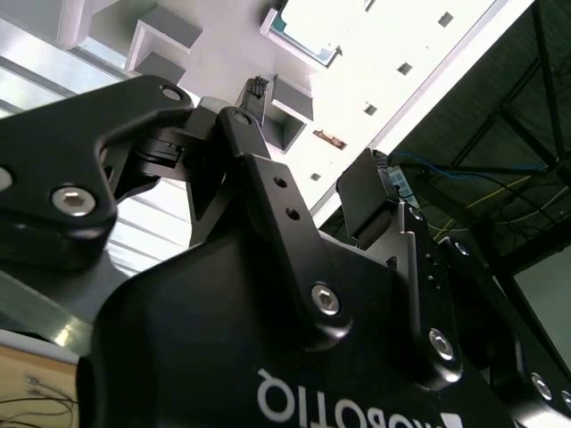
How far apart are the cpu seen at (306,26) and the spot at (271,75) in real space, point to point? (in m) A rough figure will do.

0.05 metres

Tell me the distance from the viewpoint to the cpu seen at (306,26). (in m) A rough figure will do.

0.23 metres

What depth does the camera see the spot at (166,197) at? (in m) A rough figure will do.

0.35 metres

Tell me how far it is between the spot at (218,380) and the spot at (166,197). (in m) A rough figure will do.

0.32 metres

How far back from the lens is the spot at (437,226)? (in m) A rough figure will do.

1.43 metres

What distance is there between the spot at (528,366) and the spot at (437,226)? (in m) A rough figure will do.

1.46 metres

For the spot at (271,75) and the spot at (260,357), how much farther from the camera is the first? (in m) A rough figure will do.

0.21 metres

